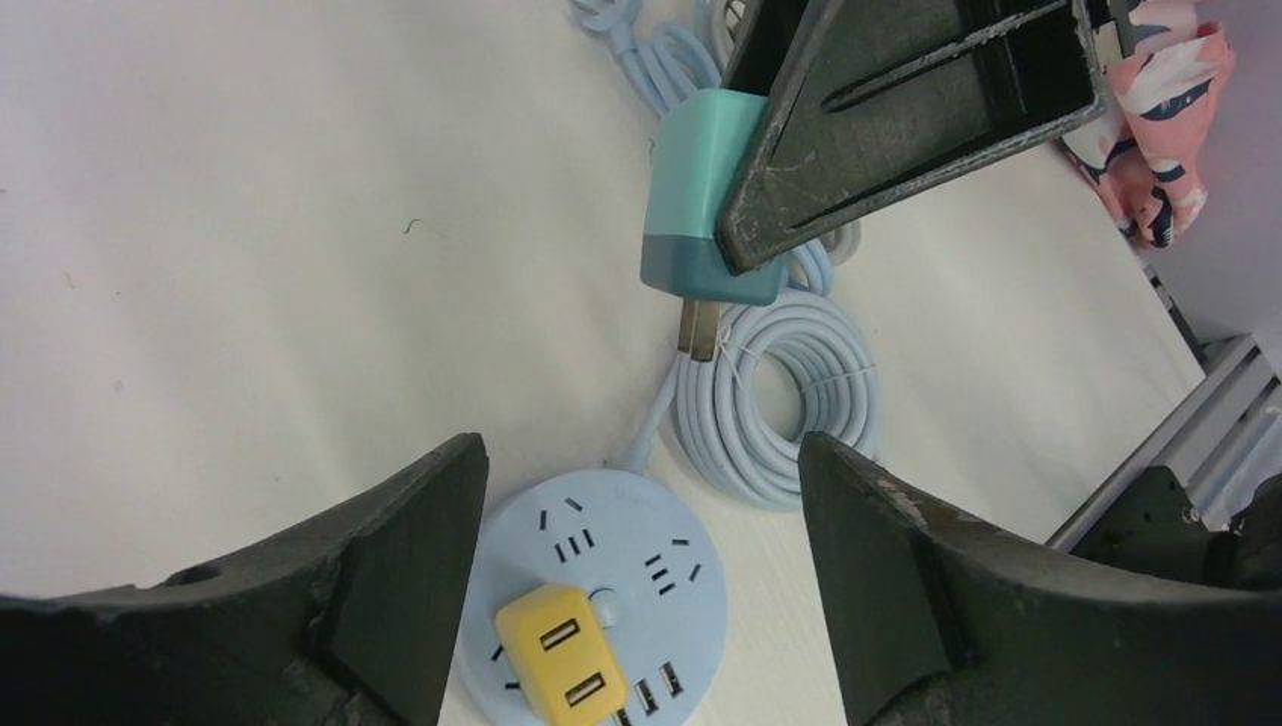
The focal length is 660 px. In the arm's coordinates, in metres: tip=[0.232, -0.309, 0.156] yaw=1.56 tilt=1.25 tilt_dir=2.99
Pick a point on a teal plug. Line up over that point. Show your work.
Teal plug: pixel (709, 124)
Where the gripper would land: (531, 509)
Offset right in the image: about 0.000 m
Offset up in the image: about 0.061 m
Image right, in the arm's axes = (cos(yaw), sin(yaw)) = (cos(1.56), sin(1.56)) = (0.011, 1.000)
Image up, in the arm's axes = (-sin(yaw), cos(yaw)) = (-1.000, 0.011)
Move = offset right * image right + offset up * image up = 0.000 * (0.011, 1.000) + 0.061 * (-1.000, 0.011) = (-0.061, 0.001) m
Goal = tip + move = (0.232, -0.309) + (-0.061, 0.001) = (0.171, -0.308) m
Distance to move = sqrt((-0.061)^2 + 0.001^2) = 0.061 m
Lined up before the move (within 0.02 m)? 0.061 >= 0.02, so no
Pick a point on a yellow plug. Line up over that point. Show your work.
Yellow plug: pixel (554, 642)
Where the gripper would land: (531, 509)
Offset right in the image: about -0.001 m
Offset up in the image: about -0.045 m
Image right, in the arm's axes = (cos(yaw), sin(yaw)) = (cos(1.56), sin(1.56)) = (0.011, 1.000)
Image up, in the arm's axes = (-sin(yaw), cos(yaw)) = (-1.000, 0.011)
Move = offset right * image right + offset up * image up = -0.001 * (0.011, 1.000) + (-0.045) * (-1.000, 0.011) = (0.045, -0.001) m
Goal = tip + move = (0.232, -0.309) + (0.045, -0.001) = (0.277, -0.310) m
Distance to move = sqrt(0.045^2 + (-0.001)^2) = 0.045 m
Lined up before the move (within 0.02 m)? 0.045 >= 0.02, so no
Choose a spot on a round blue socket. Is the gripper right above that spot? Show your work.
Round blue socket: pixel (599, 533)
Where the gripper would land: (531, 509)
Offset right in the image: about 0.027 m
Offset up in the image: about -0.008 m
Image right, in the arm's axes = (cos(yaw), sin(yaw)) = (cos(1.56), sin(1.56)) = (0.011, 1.000)
Image up, in the arm's axes = (-sin(yaw), cos(yaw)) = (-1.000, 0.011)
Move = offset right * image right + offset up * image up = 0.027 * (0.011, 1.000) + (-0.008) * (-1.000, 0.011) = (0.008, 0.027) m
Goal = tip + move = (0.232, -0.309) + (0.008, 0.027) = (0.240, -0.282) m
Distance to move = sqrt(0.008^2 + 0.027^2) = 0.028 m
Lined up (within 0.02 m)? 0.028 >= 0.02, so no
